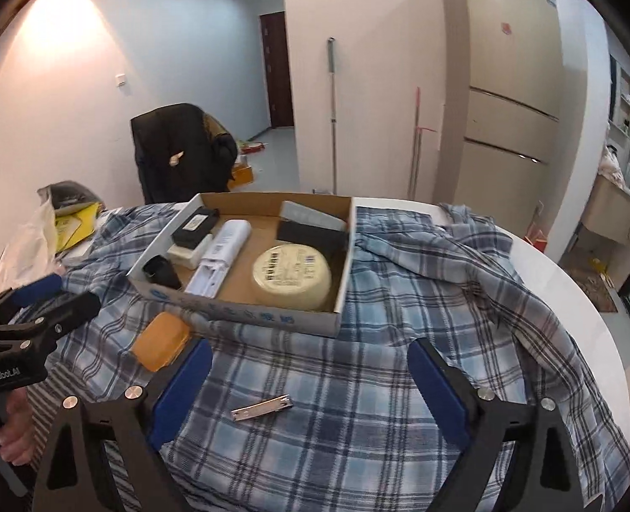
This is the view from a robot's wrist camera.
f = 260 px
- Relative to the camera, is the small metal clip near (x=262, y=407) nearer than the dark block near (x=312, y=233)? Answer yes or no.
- yes
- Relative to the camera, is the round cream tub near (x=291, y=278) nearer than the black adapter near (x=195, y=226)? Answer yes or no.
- yes
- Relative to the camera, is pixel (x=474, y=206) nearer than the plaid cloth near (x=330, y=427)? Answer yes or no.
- no
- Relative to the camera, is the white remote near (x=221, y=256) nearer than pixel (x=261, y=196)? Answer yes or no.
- yes
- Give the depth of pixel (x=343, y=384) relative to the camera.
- 18.8 cm
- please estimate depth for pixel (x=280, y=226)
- 24.9 cm
